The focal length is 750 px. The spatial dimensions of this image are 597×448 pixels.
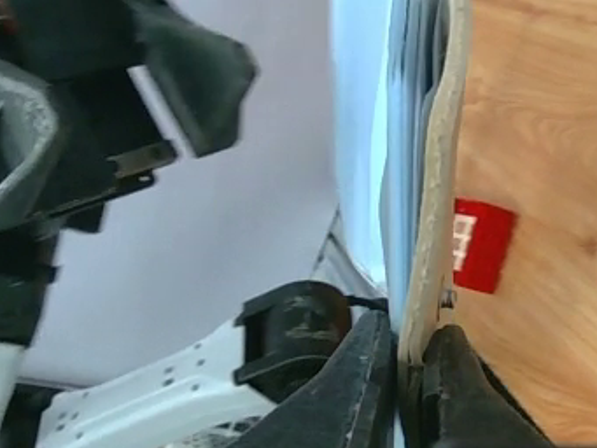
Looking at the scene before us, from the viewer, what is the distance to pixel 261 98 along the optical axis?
0.80 m

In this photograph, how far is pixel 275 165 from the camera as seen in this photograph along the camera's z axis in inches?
32.74

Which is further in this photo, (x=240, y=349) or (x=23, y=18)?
(x=240, y=349)

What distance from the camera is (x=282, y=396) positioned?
52.2cm

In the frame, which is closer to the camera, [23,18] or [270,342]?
[23,18]

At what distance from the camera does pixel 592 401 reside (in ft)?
1.36

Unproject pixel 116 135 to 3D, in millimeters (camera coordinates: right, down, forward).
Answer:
(-73, -37, 333)

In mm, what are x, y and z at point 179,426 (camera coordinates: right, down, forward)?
(-82, 146, 563)

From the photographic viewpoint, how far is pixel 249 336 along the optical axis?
0.54 m

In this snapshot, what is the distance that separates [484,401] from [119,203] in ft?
2.47

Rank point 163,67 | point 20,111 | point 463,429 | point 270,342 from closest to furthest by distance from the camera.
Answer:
point 463,429 < point 20,111 < point 163,67 < point 270,342

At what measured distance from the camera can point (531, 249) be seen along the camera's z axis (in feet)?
1.67

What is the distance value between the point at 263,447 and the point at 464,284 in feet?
1.54

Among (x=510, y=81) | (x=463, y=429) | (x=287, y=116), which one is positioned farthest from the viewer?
(x=287, y=116)

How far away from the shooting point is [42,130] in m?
0.25

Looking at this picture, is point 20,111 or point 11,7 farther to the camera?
point 11,7

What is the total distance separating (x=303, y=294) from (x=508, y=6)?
0.31 metres

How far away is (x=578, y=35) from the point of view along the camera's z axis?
52.2 centimetres

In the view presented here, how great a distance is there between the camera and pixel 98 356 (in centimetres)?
88.2

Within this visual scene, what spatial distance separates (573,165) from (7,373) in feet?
1.26

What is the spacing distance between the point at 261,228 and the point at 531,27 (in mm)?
390

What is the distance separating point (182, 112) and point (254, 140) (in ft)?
1.63

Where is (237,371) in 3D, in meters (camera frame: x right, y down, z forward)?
(-0.039, 0.101, 0.528)
